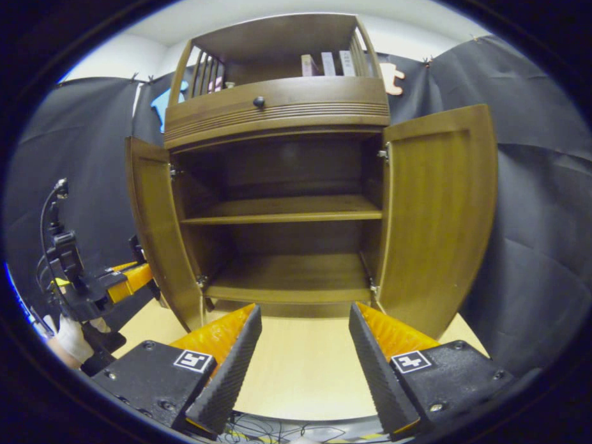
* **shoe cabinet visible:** Yes.
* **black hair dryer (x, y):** No black hair dryer visible.
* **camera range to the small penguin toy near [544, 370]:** No small penguin toy in this image.
